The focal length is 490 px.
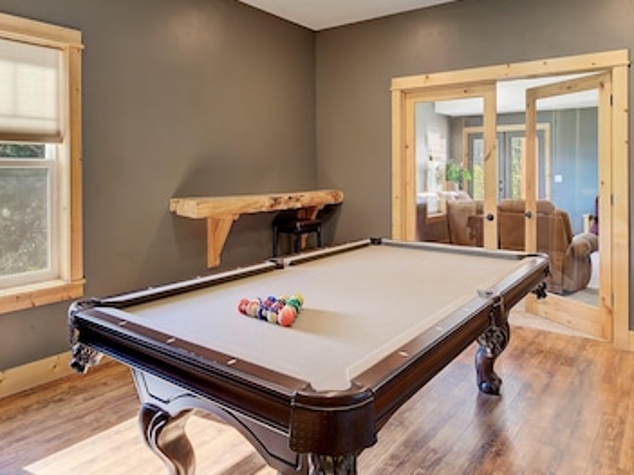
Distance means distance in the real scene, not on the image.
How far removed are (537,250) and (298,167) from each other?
7.65ft

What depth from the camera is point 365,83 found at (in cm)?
474

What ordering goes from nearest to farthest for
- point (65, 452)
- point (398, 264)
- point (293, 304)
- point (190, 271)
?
point (293, 304), point (65, 452), point (398, 264), point (190, 271)

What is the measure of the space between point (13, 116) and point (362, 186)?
9.93 ft

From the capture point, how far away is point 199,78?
3860mm

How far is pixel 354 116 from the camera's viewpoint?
485 cm

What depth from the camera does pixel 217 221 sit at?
12.7 ft

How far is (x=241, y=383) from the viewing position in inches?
50.9

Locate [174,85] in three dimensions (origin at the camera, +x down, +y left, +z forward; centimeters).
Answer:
(-116, 108, 366)

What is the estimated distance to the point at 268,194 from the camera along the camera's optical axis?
4.61 m

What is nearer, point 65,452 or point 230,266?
point 65,452

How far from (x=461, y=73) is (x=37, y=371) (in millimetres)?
3811

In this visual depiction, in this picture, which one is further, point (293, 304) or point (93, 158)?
point (93, 158)

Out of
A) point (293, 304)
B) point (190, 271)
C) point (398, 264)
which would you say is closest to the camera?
point (293, 304)

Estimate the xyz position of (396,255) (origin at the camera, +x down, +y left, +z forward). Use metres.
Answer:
(0.11, -0.51, 3.19)

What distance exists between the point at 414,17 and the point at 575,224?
2.31 m

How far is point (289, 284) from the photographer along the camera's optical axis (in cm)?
241

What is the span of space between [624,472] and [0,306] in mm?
3207

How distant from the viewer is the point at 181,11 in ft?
12.0

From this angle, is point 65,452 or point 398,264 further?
point 398,264

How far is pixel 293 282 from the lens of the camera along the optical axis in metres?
2.45

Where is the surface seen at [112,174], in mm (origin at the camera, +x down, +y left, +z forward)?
(-437, 1377, 3318)

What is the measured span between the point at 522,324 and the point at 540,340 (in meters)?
0.34
